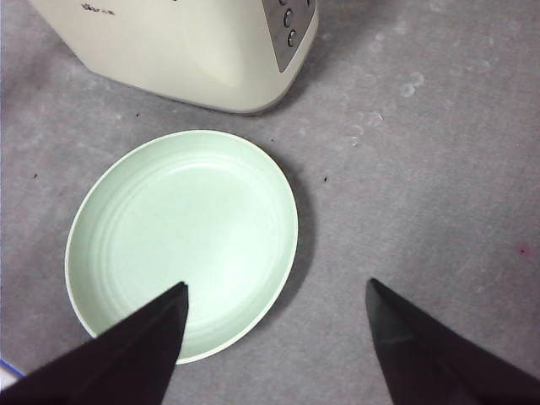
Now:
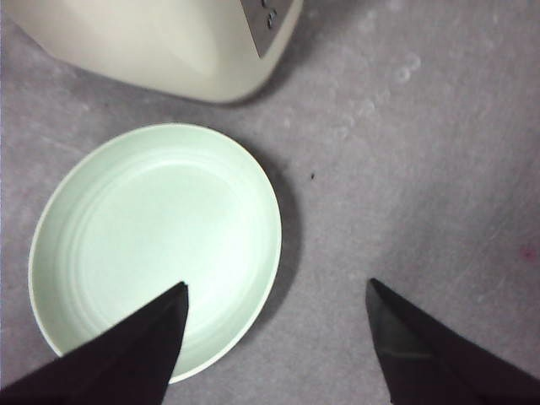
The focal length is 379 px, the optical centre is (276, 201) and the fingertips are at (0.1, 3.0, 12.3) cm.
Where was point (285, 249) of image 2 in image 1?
[300, 244]
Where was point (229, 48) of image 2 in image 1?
[255, 61]
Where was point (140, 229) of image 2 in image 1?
[166, 226]
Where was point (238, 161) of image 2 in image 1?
[258, 164]
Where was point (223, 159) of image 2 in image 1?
[244, 162]
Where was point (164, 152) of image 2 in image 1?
[191, 156]
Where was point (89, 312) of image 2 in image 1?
[118, 299]
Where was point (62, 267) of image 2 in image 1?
[95, 258]
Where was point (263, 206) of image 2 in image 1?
[281, 205]
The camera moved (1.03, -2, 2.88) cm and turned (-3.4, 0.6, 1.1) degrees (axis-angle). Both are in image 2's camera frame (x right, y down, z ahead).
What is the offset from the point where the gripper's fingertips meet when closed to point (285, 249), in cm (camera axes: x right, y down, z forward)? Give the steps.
Match in image 1: (300, 244)
Lens distortion: small
With the camera's turn undone = (300, 244) rotated by (3.4, -0.6, -1.1) degrees = (297, 221)
Disparity in y = 221 - 249 = -28 px
Pixels from centre = 221 - 201 = 20 px
Depth = (focal length * move down - pixels from centre * move ahead) / disparity = (379 * (-2) - 20 * 2.88) / (-28) = (-758 - 57.6) / (-28) = -815.6 / (-28) = 29.1 cm
Right of the camera = (x - centre x) * depth / focal length = (285 - 276) * 29.1 / 379 = 0.7 cm
Down from the camera = (y - centre y) * depth / focal length = (249 - 201) * 29.1 / 379 = 3.7 cm
Offset = (right, down, depth) - fingertips = (0.7, 3.7, 29.1) - (0.1, 3.0, 12.3) = (0.6, 0.7, 16.8) cm
Between the fingers? no
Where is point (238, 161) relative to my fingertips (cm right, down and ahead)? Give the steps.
Match in image 1: (258, 164)
Lens distortion: small
With the camera's turn undone = (258, 164) rotated by (3.4, -0.6, -1.1) degrees = (253, 142)
Disparity in y = 142 - 161 = -19 px
Pixels from centre = 142 - 201 = -59 px
Depth = (focal length * move down - pixels from centre * move ahead) / disparity = (379 * (-2) - (-59) * 2.88) / (-19) = (-758 - (-169.92)) / (-19) = -588.08 / (-19) = 31.0 cm
Right of the camera = (x - centre x) * depth / focal length = (238 - 276) * 31.0 / 379 = -3.1 cm
Down from the camera = (y - centre y) * depth / focal length = (161 - 201) * 31.0 / 379 = -3.3 cm
Offset = (right, down, depth) - fingertips = (-3.1, -3.3, 31.0) - (0.1, 3.0, 12.3) = (-3.2, -6.3, 18.7) cm
Between the fingers? no
